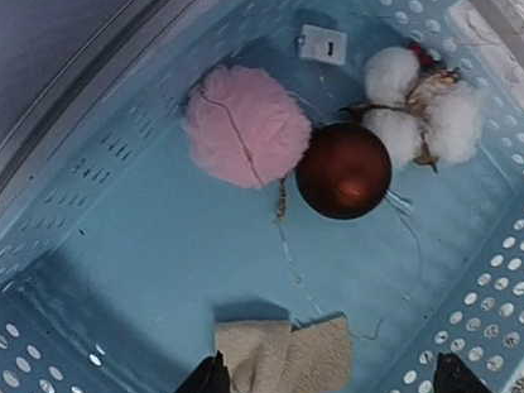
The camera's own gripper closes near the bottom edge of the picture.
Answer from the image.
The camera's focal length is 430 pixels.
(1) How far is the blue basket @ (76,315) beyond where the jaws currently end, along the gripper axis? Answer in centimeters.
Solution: 7.0 cm.
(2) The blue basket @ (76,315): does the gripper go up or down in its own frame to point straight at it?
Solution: Down.
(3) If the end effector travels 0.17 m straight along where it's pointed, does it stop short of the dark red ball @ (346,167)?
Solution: No.
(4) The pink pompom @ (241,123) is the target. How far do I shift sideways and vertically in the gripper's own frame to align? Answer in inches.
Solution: 1.5 in left, then 1.0 in up.
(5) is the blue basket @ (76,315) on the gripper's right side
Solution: No.
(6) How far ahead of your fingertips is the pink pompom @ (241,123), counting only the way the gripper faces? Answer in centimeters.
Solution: 10.6 cm.
